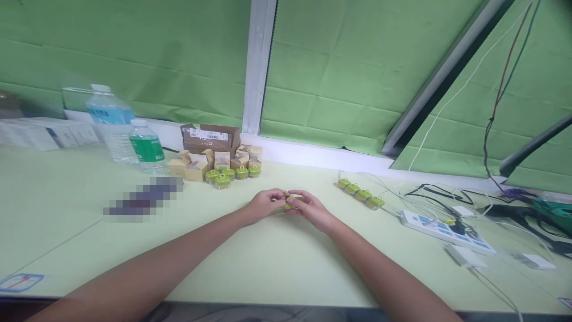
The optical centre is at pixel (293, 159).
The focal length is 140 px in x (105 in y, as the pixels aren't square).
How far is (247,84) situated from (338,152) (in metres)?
0.60

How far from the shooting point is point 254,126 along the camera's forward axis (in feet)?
2.34

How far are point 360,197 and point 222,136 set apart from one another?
596 mm

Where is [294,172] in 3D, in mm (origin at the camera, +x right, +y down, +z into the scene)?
(3, 84, 692)

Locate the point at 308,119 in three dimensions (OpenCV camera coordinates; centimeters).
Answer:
(7.5, -27.3, 72.7)

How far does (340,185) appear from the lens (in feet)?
2.02

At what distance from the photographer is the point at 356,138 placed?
2.683 feet

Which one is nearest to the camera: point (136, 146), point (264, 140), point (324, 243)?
point (324, 243)

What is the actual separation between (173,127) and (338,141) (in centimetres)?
89.2

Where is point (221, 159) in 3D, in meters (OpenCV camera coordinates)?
(-0.275, -0.002, 0.539)

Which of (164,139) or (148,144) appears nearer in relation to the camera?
(148,144)

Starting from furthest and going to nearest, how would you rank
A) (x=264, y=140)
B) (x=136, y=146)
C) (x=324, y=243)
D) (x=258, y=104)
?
1. (x=264, y=140)
2. (x=258, y=104)
3. (x=136, y=146)
4. (x=324, y=243)

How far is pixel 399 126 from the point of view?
74.8cm

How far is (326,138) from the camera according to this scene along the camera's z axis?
31.96 inches

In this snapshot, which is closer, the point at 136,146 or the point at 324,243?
the point at 324,243

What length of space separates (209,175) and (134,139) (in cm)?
24.1

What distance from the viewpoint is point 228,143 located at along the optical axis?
0.52 m

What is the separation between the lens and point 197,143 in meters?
0.52

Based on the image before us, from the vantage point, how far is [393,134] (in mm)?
776

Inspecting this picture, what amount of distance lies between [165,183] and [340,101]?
79.3cm

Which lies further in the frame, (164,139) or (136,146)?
(164,139)

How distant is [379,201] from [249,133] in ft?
2.25

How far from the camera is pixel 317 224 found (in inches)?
12.76
